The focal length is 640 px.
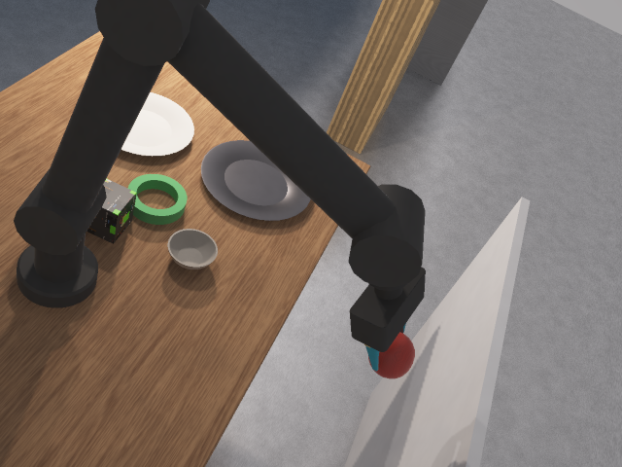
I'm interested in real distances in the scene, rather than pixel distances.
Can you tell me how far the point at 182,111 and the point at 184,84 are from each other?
0.129m

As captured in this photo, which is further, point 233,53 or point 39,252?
point 39,252

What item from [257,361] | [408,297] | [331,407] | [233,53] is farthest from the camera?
[331,407]

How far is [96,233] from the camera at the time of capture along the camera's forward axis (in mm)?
1106

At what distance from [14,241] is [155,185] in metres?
0.277

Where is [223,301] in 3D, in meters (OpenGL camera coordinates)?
(-0.151, -0.116, -1.103)

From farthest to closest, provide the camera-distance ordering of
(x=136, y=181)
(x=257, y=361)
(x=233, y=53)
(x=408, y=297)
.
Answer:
(x=136, y=181) > (x=257, y=361) > (x=408, y=297) > (x=233, y=53)

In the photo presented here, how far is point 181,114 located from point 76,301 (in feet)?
1.745

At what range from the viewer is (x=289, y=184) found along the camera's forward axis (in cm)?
135.3

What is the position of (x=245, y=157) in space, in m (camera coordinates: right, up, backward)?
(-0.140, 0.163, -1.367)

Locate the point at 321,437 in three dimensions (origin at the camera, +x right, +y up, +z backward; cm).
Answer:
(3.0, -59.4, -186.9)

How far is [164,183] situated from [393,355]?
0.548 m

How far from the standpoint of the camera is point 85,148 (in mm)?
785

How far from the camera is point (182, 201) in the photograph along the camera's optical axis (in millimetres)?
1196

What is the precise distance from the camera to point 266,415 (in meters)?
1.860

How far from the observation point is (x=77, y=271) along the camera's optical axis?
0.995 meters

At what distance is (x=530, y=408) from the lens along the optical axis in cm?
219.0

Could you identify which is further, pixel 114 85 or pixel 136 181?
pixel 136 181

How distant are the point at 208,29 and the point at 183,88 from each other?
0.828 meters

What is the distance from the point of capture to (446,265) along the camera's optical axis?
2547mm

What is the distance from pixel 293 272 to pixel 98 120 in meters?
0.535

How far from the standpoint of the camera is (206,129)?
139.6 cm
